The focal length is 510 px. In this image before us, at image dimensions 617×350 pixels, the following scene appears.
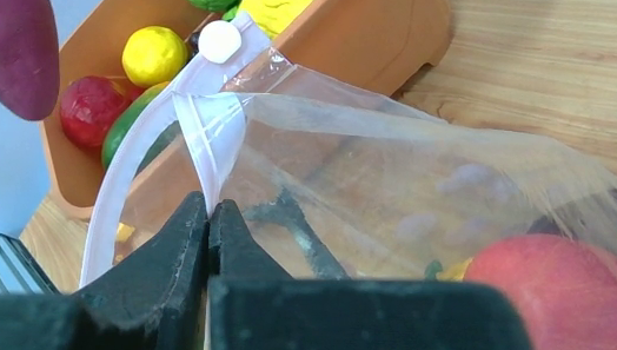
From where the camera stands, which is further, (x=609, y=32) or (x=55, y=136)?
(x=55, y=136)

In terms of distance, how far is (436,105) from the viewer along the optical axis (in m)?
0.46

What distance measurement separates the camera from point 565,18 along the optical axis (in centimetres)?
43.5

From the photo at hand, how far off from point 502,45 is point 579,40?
56 millimetres

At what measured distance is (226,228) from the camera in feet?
0.37

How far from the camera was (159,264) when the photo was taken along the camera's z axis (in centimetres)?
8.9

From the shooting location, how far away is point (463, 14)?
484 mm

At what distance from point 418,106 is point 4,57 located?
1.166 feet

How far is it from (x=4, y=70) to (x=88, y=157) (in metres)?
0.30

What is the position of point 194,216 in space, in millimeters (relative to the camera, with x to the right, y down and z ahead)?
(-28, 10, 120)

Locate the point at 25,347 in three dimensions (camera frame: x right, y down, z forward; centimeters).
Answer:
(-1.8, 1.1, 3.0)

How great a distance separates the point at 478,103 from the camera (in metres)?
0.44

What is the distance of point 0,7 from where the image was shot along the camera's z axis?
18.3 centimetres

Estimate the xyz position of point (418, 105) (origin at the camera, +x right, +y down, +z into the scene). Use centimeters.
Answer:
(9.6, -6.3, 46.9)

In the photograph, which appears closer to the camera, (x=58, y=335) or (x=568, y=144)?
(x=58, y=335)

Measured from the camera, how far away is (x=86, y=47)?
53.0cm

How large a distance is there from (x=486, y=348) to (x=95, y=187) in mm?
457

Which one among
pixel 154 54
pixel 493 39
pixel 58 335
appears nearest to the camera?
pixel 58 335

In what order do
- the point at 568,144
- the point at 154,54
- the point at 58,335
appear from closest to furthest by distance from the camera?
1. the point at 58,335
2. the point at 568,144
3. the point at 154,54

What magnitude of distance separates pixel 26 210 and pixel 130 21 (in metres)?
0.42

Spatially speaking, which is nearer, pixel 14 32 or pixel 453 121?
pixel 14 32

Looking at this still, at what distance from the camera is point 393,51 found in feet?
1.37

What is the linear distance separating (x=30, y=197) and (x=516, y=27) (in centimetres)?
72.2
